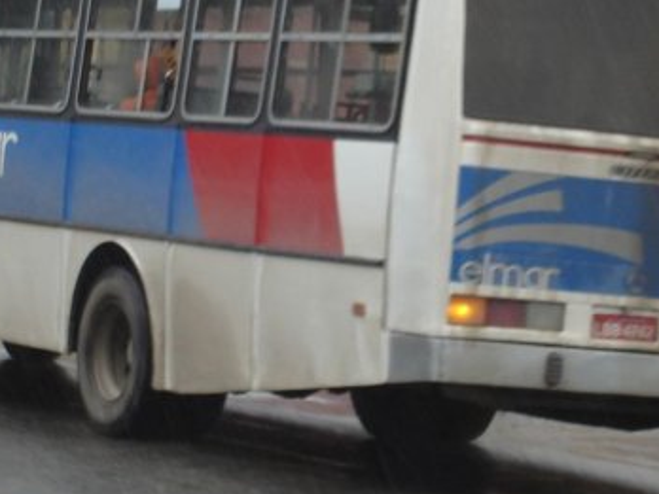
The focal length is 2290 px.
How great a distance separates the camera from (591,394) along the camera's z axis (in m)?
11.3

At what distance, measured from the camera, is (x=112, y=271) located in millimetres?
13314

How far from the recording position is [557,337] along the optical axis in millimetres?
11020

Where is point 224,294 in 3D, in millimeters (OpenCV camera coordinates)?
(-564, 254, 12283)

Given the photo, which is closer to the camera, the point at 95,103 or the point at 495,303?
the point at 495,303

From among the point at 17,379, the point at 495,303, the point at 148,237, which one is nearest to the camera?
the point at 495,303

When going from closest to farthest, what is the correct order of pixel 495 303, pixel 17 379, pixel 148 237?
pixel 495 303 → pixel 148 237 → pixel 17 379

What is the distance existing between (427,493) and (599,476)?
60.7 inches

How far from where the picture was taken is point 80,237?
44.5 feet

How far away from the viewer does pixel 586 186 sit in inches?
440

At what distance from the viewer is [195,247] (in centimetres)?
1255

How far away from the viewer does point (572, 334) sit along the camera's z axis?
11.1m

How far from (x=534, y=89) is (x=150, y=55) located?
2955 mm

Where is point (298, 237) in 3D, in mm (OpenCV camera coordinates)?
(-160, -49, 11729)

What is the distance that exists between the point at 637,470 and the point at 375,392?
5.35 ft

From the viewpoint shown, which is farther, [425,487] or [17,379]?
[17,379]

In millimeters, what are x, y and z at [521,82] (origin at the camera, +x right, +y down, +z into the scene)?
(930, -798, 11103)

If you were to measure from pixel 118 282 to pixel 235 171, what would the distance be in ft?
4.35

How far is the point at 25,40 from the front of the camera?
14.4m

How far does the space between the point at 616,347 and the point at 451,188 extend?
3.80 ft

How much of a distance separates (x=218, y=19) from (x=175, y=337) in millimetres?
1783

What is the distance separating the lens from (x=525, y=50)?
1112 cm
